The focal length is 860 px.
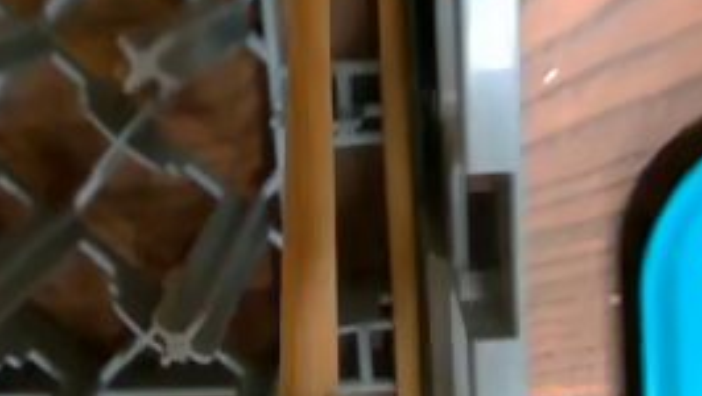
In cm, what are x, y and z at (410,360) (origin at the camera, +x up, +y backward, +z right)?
(-4.4, -23.6, 1.6)

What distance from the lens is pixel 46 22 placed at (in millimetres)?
215

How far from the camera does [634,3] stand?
230 mm

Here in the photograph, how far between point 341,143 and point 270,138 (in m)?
0.025

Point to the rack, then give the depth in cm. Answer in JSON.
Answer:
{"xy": [471, 64], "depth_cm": 13.4}

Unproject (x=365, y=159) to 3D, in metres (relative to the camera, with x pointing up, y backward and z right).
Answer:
(0.011, -0.233, 0.004)

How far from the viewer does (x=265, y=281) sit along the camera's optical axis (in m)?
0.246

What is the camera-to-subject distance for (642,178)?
0.800ft

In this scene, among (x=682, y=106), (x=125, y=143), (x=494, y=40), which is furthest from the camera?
(x=682, y=106)

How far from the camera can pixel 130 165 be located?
24.2 cm

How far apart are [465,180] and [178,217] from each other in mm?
125

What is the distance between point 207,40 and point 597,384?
154mm

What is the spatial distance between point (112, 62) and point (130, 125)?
2.5 centimetres

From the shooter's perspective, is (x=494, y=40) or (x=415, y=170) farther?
(x=415, y=170)

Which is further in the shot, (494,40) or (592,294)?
(592,294)

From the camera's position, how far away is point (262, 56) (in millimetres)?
233

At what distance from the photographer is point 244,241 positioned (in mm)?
205

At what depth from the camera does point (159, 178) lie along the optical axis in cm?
24.2
